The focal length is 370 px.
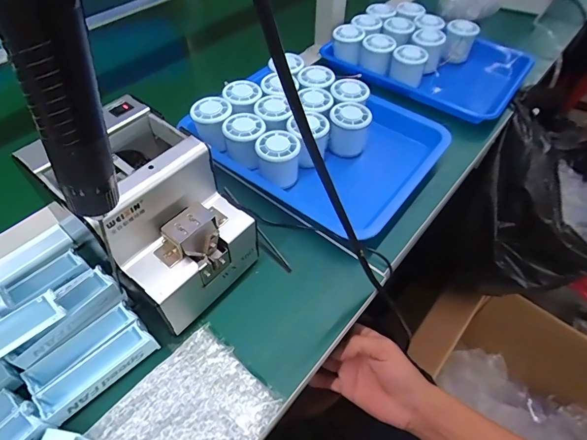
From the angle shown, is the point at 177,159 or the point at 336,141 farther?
the point at 336,141

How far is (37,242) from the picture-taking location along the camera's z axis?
397mm

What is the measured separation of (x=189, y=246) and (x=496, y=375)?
3.130 feet

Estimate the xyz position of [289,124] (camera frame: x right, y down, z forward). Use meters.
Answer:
(-0.006, -0.127, 0.500)

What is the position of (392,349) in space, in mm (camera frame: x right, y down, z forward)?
(108, 141, 408)

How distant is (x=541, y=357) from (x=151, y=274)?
965 millimetres

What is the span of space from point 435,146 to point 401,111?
0.07 m

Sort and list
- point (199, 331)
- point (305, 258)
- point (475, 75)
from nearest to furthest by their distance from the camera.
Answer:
point (199, 331) → point (305, 258) → point (475, 75)

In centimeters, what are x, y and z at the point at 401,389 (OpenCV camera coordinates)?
(11.4, 18.0, 39.7)

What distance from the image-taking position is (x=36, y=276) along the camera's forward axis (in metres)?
0.39

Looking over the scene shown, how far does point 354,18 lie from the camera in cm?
70.2

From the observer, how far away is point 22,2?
0.526ft

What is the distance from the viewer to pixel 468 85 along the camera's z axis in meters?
0.84

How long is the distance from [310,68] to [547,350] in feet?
2.76

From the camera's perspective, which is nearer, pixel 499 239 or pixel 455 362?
pixel 499 239

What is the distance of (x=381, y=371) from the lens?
40.4 cm

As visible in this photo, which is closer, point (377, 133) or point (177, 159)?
point (177, 159)

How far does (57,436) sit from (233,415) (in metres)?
0.14

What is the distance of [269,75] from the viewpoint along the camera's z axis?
57.5cm

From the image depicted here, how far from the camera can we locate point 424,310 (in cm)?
85.8

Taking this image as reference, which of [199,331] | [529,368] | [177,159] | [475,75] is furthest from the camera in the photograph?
[529,368]

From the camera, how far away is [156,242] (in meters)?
0.35

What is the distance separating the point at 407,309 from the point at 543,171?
15.98 inches
